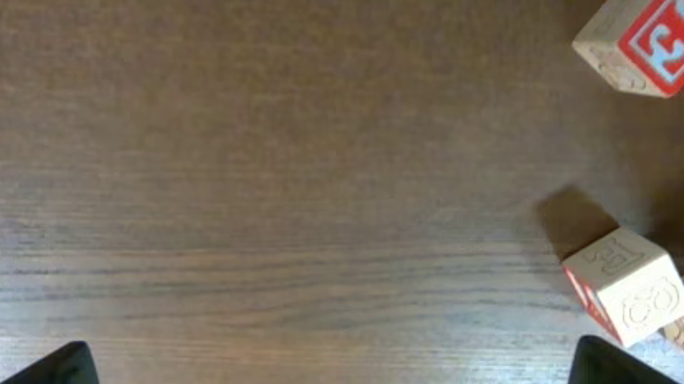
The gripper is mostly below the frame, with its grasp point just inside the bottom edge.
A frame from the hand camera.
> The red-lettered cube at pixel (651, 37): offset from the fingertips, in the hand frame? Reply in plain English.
10.7 cm right, 3.6 cm up and 11.4 cm forward in the hand's frame.
